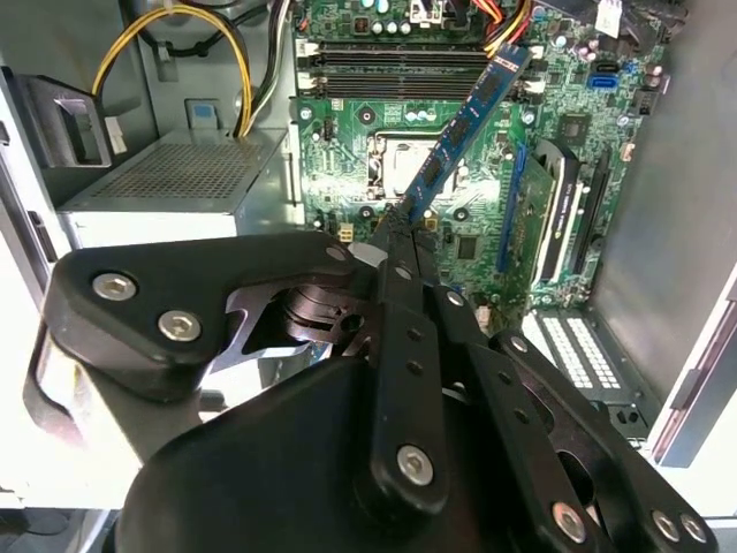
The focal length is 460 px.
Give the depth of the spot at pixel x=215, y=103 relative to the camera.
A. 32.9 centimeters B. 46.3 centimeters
A
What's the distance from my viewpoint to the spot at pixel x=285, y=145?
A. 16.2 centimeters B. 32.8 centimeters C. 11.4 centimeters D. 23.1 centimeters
B
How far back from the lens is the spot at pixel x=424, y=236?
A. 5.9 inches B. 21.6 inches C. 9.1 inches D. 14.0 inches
A
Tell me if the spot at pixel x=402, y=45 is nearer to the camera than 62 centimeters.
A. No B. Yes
B
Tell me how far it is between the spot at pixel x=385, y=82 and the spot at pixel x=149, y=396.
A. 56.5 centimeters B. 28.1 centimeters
B
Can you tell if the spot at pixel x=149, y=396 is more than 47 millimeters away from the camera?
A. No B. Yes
B
